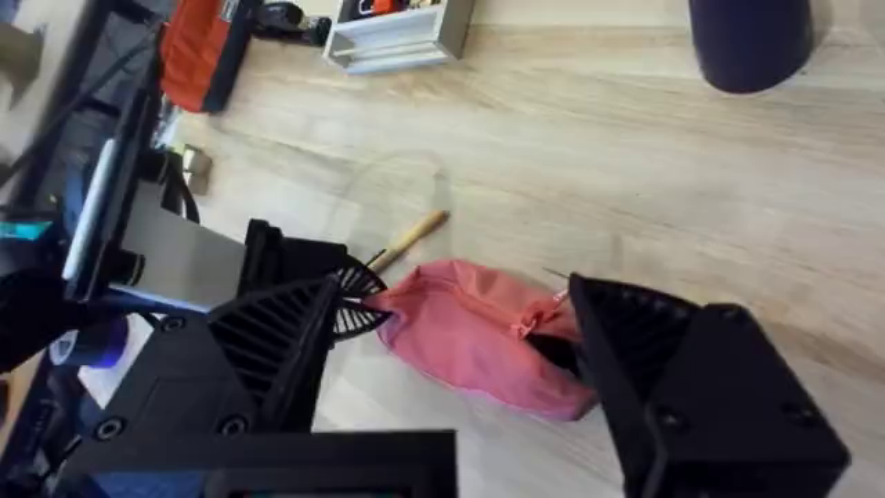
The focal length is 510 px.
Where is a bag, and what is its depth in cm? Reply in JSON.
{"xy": [465, 327], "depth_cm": 39.3}
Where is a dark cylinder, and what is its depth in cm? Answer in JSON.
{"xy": [754, 33], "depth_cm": 32.3}
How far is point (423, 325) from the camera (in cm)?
42.2
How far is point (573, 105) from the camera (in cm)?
46.2
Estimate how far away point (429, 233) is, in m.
0.523
